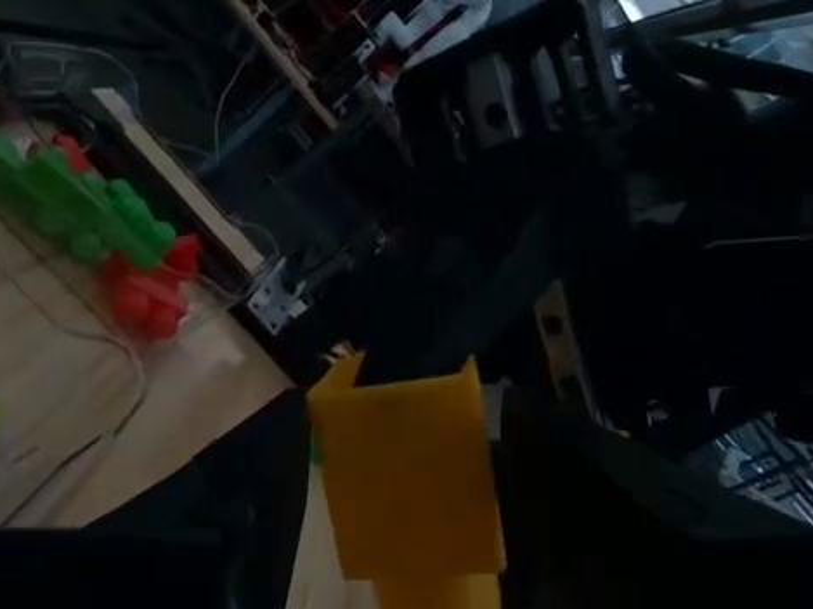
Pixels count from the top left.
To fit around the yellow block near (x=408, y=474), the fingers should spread 1.2 in.
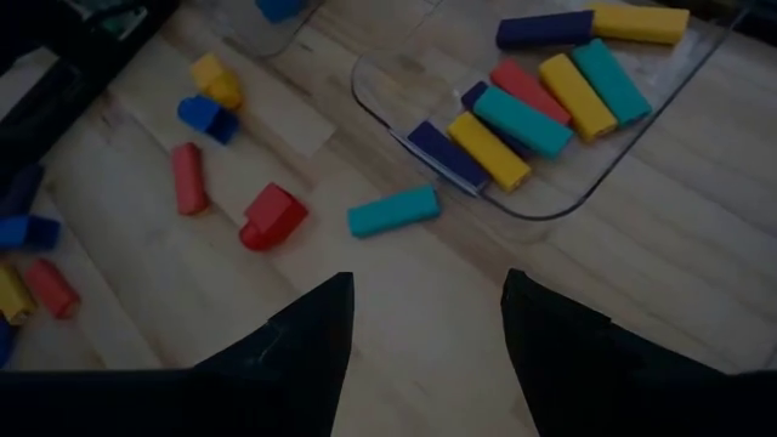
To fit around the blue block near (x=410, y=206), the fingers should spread 1.0 in.
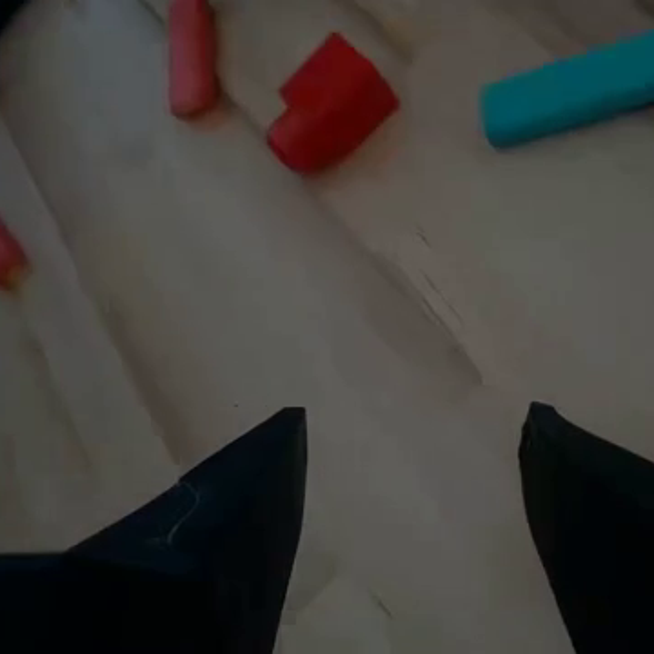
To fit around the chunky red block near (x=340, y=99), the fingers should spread 2.3 in.
